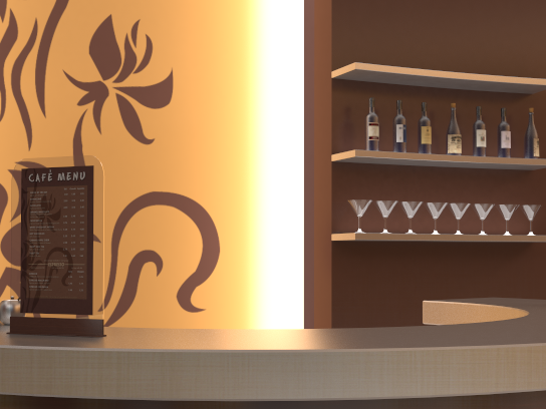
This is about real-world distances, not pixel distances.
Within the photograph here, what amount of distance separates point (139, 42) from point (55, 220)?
3088 millimetres

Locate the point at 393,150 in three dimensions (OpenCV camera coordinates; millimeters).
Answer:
(644, -284, 4749)

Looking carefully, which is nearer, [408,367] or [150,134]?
[408,367]

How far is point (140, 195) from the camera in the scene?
16.3 ft

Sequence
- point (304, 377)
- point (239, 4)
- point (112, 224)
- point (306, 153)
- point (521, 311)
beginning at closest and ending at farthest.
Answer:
point (304, 377) → point (521, 311) → point (112, 224) → point (239, 4) → point (306, 153)

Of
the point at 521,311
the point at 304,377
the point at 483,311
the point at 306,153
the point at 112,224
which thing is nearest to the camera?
the point at 304,377

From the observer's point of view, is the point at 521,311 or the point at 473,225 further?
the point at 473,225

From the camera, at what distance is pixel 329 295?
186 inches

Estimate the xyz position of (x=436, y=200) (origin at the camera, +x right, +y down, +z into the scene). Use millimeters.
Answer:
(912, -19, 4979)

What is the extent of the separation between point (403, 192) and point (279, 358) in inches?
129

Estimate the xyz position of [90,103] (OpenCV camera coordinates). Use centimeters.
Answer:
(-98, -54, 483)

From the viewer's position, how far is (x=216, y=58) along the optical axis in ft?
17.3

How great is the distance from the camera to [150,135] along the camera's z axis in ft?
16.4

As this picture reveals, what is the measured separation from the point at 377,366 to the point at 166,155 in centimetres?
346

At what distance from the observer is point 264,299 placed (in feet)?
17.6

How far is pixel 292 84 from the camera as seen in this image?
555 cm

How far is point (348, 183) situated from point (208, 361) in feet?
10.3

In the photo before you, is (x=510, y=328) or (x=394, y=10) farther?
(x=394, y=10)

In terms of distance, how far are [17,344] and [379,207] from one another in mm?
3074

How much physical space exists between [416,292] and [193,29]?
77.7 inches

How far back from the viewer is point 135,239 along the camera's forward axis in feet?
16.2

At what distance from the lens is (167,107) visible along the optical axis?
5076 mm

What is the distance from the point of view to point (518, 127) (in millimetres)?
5169
